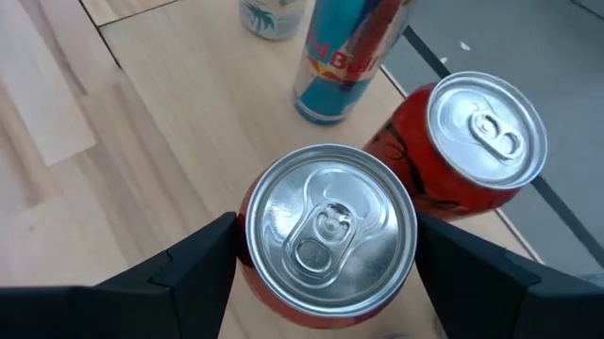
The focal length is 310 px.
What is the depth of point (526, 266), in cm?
6.7
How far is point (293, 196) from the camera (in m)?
0.10
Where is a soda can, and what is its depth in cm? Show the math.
Pixel: (327, 221)
Edges: (242, 236), (416, 236)
Span in the image = 416 − 242 = 174 px
Actual span ≈ 5.5 cm
Depth = focal length × actual span / span in the image = 310 × 5.5 / 174 = 9.8 cm
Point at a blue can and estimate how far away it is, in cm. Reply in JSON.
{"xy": [355, 29], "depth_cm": 15.6}
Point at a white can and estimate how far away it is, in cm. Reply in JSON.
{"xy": [271, 17], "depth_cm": 24.8}
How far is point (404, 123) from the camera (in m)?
0.14
